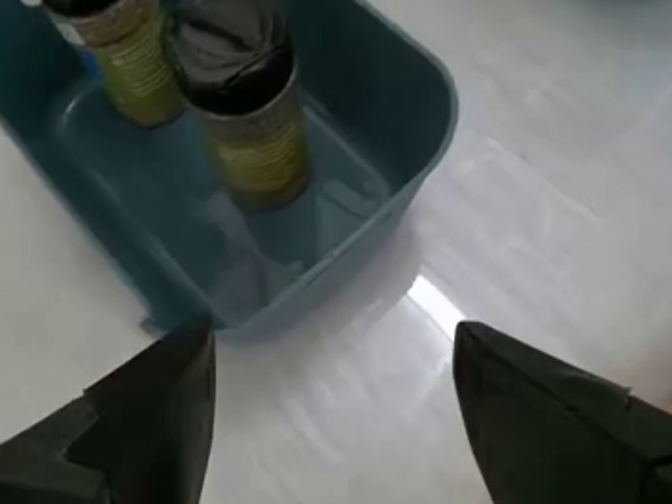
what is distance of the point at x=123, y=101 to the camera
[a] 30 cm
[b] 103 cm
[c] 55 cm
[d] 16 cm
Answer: a
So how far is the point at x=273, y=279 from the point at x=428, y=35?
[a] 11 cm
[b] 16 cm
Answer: b
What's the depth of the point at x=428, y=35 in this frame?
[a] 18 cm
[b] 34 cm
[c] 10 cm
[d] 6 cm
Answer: b
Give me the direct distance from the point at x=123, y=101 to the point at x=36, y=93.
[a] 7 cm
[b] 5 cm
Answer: b
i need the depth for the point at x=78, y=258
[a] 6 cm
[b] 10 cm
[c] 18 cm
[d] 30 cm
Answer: d
